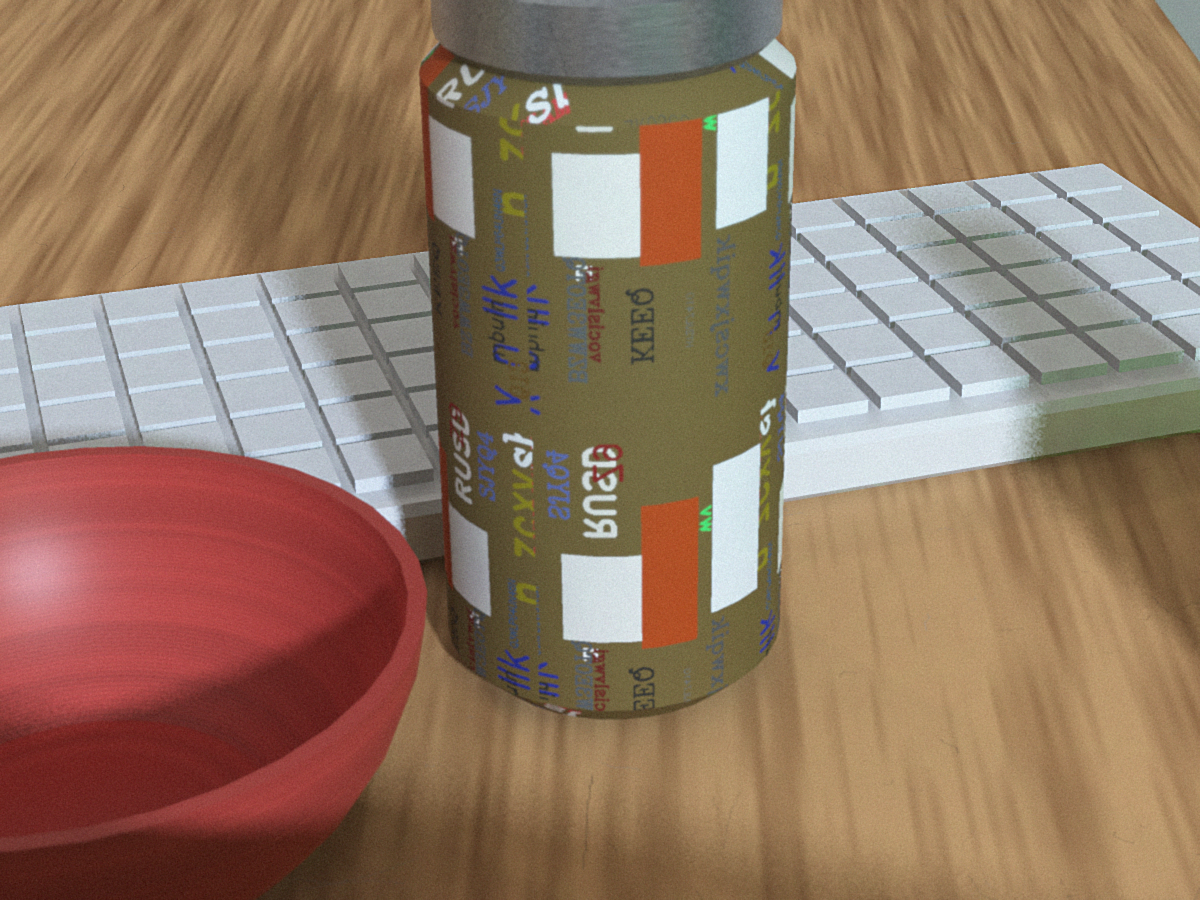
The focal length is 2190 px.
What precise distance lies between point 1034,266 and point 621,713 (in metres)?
0.197

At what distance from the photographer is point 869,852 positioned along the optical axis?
0.358 metres

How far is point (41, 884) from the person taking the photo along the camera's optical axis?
0.962ft

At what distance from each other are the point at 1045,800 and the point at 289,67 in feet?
1.453

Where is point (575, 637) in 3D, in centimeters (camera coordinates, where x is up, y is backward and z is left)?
(-3.2, -37.8, 0.4)

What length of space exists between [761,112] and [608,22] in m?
0.031

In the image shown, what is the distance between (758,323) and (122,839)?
0.444ft

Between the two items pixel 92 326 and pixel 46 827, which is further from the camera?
pixel 92 326

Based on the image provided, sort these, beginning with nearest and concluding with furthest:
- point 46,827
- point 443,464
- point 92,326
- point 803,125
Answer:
point 46,827 → point 443,464 → point 92,326 → point 803,125

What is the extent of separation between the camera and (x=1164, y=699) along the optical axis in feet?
1.297

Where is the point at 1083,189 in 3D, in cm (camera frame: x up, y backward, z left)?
(6.8, -57.4, -12.7)

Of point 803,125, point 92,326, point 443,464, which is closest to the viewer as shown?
point 443,464

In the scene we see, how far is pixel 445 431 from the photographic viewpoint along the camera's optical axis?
381 mm

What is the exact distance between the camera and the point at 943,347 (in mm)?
489

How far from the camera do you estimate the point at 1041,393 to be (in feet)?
1.557

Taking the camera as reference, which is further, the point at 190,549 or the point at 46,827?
the point at 190,549

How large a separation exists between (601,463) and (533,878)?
2.68 inches

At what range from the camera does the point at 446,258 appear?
1.184 ft

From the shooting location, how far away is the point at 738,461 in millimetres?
370

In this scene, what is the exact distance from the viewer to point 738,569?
0.381m

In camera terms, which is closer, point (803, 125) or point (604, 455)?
point (604, 455)

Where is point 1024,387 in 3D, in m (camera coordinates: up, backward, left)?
(0.014, -0.477, -0.092)

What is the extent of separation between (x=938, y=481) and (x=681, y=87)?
0.157 m
